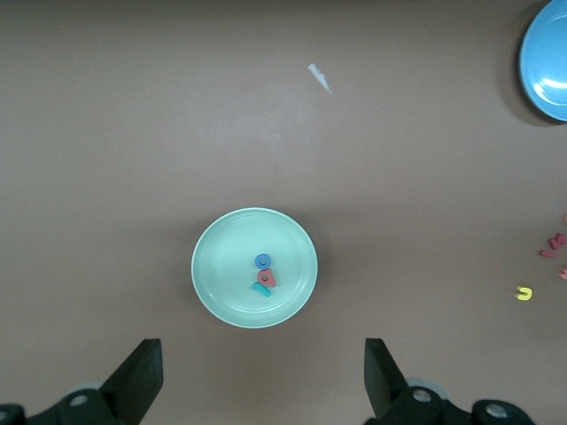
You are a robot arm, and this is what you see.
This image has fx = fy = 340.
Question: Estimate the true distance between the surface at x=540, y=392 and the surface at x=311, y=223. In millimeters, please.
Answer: Somewhere around 555 mm.

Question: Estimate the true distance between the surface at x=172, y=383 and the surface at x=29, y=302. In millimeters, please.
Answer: Somewhere around 266 mm.

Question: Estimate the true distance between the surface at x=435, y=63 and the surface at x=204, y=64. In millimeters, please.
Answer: Somewhere around 360 mm.

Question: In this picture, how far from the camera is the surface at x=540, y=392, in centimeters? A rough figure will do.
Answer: Roughly 65 cm.

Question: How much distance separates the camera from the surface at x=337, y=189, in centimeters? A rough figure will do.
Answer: Approximately 56 cm.

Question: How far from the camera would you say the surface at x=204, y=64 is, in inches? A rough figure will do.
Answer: Somewhere near 20 in.

